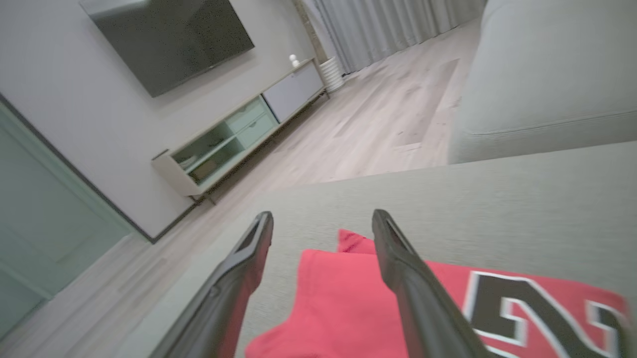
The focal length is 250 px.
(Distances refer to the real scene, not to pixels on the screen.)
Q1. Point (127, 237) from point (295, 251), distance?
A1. Approximately 2.949 m.

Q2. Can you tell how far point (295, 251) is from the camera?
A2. Approximately 0.327 m.

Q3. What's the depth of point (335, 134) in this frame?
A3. Approximately 1.851 m.

